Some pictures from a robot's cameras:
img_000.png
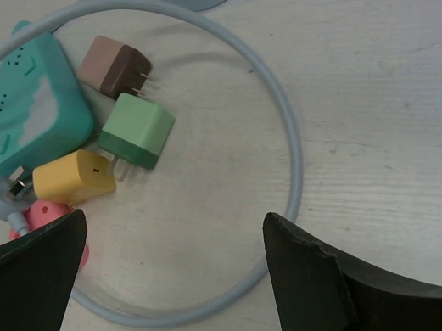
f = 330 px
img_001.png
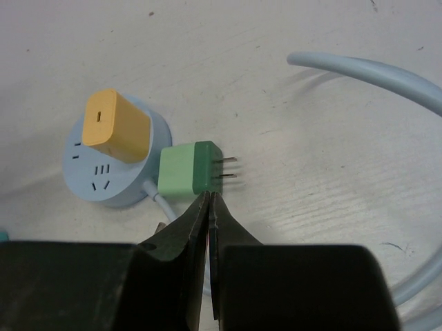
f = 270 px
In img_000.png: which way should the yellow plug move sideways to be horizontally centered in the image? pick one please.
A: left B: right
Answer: B
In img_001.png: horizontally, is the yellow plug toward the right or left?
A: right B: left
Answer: B
